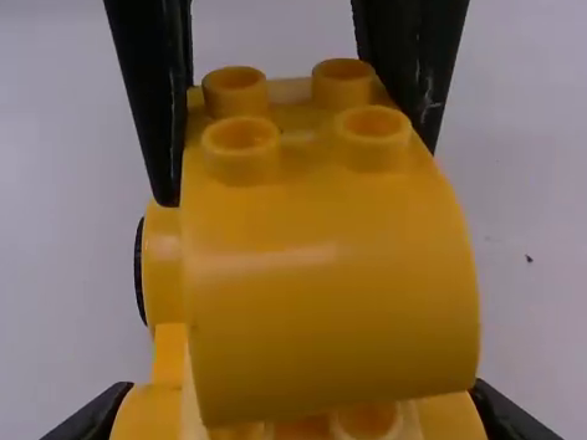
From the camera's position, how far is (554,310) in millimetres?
123

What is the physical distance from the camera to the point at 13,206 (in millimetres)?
147

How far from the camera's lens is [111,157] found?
16.3 centimetres

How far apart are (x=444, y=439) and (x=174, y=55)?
63 millimetres

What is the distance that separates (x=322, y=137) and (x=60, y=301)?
9.1 centimetres

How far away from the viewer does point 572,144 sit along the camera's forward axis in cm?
17.0

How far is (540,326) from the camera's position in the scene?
4.71 inches

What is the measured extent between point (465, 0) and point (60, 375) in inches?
4.32

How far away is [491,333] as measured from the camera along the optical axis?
0.388 ft

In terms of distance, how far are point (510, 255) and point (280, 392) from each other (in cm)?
10.2

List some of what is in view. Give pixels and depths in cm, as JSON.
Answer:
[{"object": "curved block", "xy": [327, 286], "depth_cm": 5.3}]

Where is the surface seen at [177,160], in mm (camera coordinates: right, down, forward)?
(-17, -8, 70)

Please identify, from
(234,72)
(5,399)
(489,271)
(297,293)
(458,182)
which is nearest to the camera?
(297,293)

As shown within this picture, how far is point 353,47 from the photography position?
21.4 cm

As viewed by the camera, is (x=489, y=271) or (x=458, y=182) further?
(x=458, y=182)

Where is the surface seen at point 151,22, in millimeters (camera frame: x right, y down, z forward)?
(-18, -24, 60)

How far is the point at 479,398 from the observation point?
8.3cm
